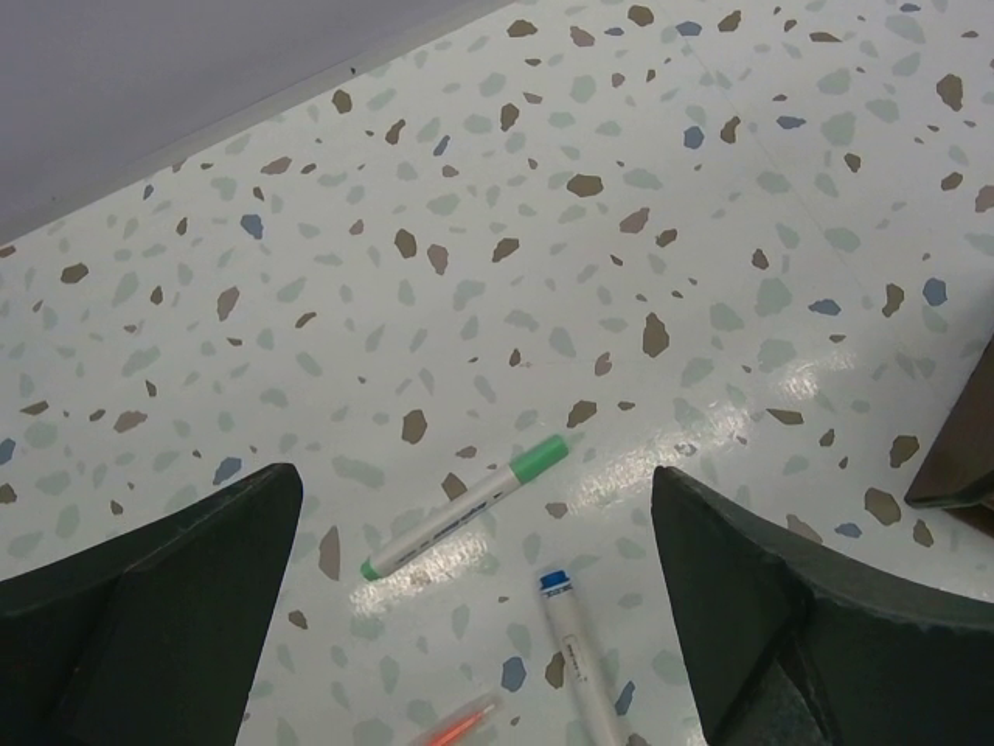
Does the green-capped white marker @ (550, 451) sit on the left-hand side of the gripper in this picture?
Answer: nope
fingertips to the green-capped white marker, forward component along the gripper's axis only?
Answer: 9.9 cm
